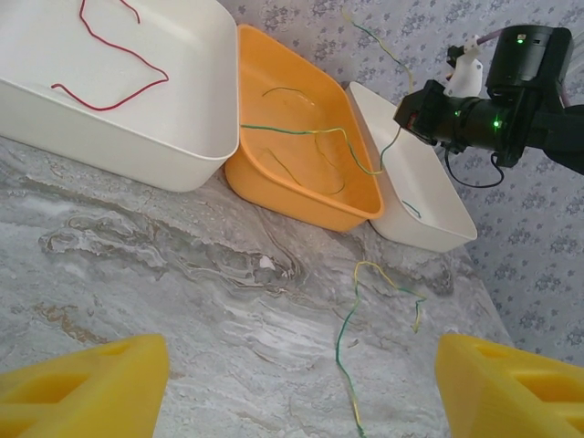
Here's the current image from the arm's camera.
In gripper-forward terms, how far away is the white tray at pixel <175, 148> from the tips, in cm? Return JSON.
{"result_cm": 25.7}

Compute the lateral displacement of the white tray at pixel <175, 148> from the center of the fingertips. (in cm) Return JSON. Positive means right.
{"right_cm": -11.6}

